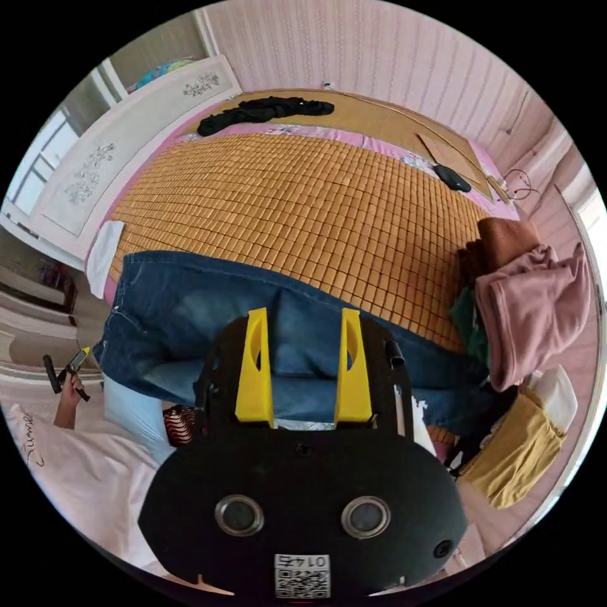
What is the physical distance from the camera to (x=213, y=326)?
27.1 centimetres

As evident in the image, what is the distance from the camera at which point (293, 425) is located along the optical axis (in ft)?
0.725

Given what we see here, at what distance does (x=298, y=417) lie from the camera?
221 mm

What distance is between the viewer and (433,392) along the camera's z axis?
0.730 feet

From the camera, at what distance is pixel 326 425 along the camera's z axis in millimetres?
217

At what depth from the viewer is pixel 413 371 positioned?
234 millimetres

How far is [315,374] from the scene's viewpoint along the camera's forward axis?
246 mm

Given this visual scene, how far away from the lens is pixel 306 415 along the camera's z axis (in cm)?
22.0
